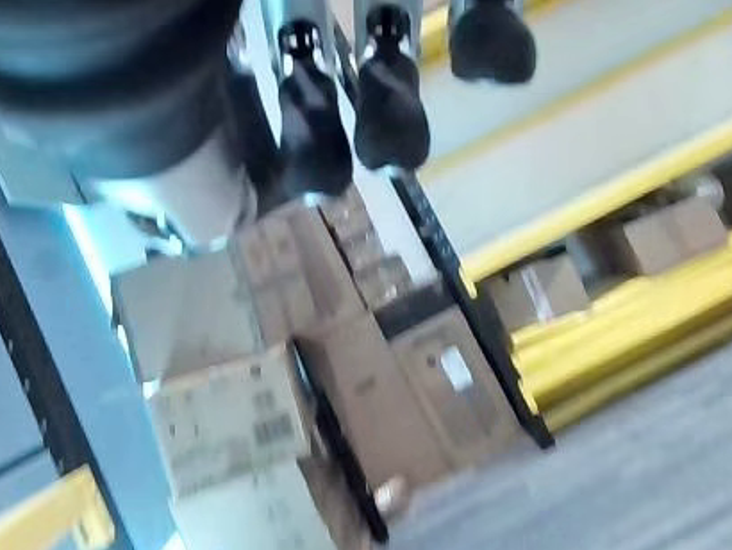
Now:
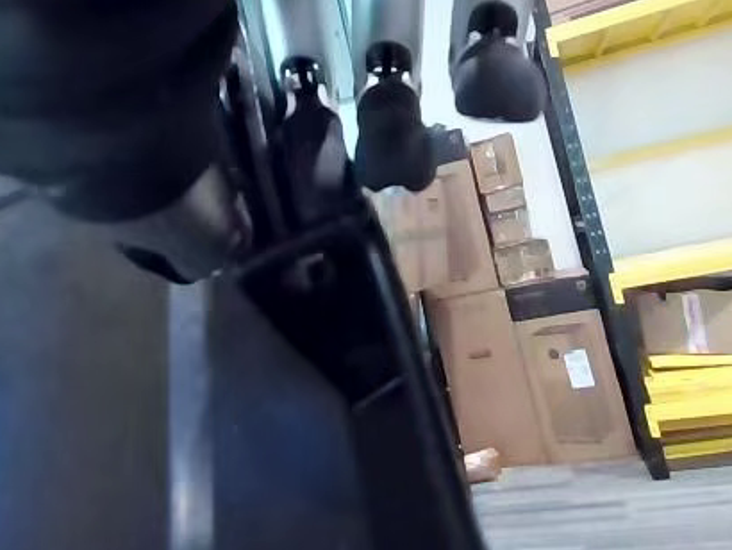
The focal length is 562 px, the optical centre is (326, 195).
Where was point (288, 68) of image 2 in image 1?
moved
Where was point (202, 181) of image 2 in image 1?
on the gripper
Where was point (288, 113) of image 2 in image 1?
moved
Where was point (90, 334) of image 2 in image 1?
out of view
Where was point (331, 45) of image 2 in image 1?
moved
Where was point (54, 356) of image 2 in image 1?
out of view
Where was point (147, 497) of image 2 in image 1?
out of view
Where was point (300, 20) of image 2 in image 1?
moved
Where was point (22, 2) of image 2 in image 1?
on the gripper
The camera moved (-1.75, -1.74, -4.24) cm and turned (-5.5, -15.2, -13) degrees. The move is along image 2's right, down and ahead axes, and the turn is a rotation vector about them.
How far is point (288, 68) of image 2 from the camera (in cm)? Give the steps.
Same point in image 1: it moved, so can't triangulate
Depth by eye ≈ 13.1 cm
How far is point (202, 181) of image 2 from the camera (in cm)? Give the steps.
Same point in image 1: it moves with the camera, so can't triangulate
Depth by eye ≈ 7.8 cm
